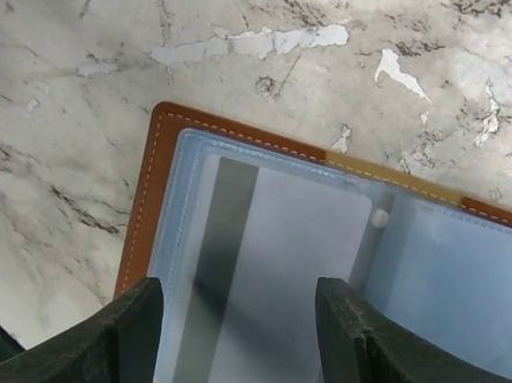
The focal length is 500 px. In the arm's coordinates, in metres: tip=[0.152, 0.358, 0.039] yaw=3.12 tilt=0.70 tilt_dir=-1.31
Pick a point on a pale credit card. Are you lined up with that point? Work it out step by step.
Pale credit card: pixel (277, 268)
Where the gripper would land if lowered straight down: (257, 266)
Error right in the picture ≈ 0.007 m
Error up in the picture ≈ 0.000 m
Picture right, in the arm's axes = (cos(yaw), sin(yaw)) = (cos(3.12), sin(3.12)) = (-1.000, 0.022)
Picture up, in the arm's axes = (-sin(yaw), cos(yaw)) = (-0.022, -1.000)
Move = error right * picture right + error up * picture up = 0.007 * (-1.000, 0.022) + 0.000 * (-0.022, -1.000) = (-0.007, 0.000) m
Goal = tip + move = (0.152, 0.358) + (-0.007, 0.000) = (0.145, 0.358) m
Length of the move = sqrt((-0.007)^2 + 0.000^2) = 0.007 m
Lined up (within 0.02 m)? 0.007 < 0.02, so yes
